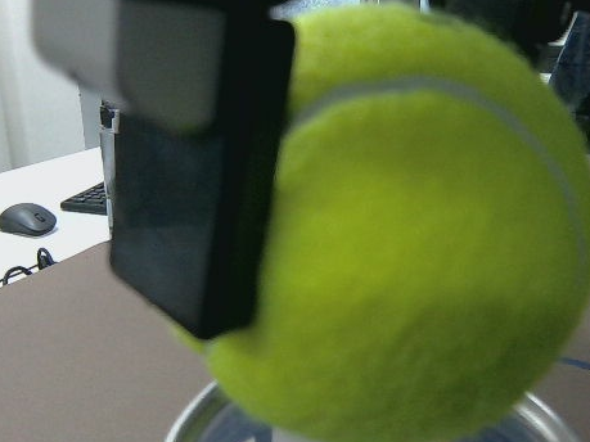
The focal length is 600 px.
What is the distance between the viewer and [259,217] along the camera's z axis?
85mm

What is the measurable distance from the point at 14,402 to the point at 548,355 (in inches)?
17.66

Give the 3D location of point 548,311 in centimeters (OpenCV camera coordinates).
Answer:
(4.3, 1.5, 10.0)

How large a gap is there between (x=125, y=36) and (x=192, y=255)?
30mm

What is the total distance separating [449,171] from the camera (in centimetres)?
8.6

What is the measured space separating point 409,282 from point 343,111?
0.089 ft

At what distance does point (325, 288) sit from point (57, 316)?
549mm

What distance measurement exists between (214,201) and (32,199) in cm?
123.8

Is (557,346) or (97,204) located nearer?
(557,346)

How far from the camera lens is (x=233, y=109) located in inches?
2.92

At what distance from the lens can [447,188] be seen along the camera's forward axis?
0.086 metres

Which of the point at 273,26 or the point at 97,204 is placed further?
the point at 97,204

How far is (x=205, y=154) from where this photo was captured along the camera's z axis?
0.078 metres

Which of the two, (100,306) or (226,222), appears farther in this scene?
(100,306)

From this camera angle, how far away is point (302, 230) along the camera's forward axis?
0.087 metres

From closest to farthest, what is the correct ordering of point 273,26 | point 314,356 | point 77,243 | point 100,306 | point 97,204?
point 273,26 < point 314,356 < point 100,306 < point 77,243 < point 97,204

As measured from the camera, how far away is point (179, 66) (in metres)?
0.071

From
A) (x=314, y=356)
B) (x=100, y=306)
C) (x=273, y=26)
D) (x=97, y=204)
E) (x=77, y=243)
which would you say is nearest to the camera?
(x=273, y=26)

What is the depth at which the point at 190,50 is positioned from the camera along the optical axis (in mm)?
70

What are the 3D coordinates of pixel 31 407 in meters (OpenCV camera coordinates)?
(-0.194, 0.138, 0.453)

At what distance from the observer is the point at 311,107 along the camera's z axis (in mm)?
88

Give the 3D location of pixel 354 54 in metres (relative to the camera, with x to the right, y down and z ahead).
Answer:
(0.009, -0.026, 0.091)
